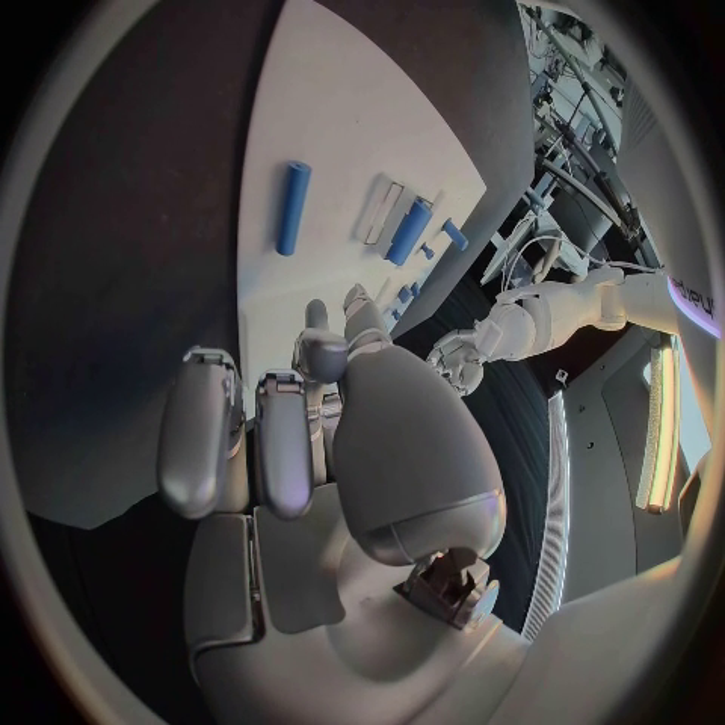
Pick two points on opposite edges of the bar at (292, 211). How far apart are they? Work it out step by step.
Actual size ≈ 5.1 cm
Edge pixels: (286, 256), (300, 162)
Size in the image = √((300 - 286)² + (256 - 162)²) = 95 px
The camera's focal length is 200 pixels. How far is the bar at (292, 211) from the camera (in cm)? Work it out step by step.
Distance from the camera = focal length × actual size / size in the image = 200 × 5.1 / 95 = 10.7 cm
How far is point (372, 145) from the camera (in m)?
0.117
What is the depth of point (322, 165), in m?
0.109
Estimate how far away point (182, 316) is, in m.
0.116
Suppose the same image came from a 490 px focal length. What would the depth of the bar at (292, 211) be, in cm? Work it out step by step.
Distance from the camera = focal length × actual size / size in the image = 490 × 5.1 / 95 = 26.3 cm
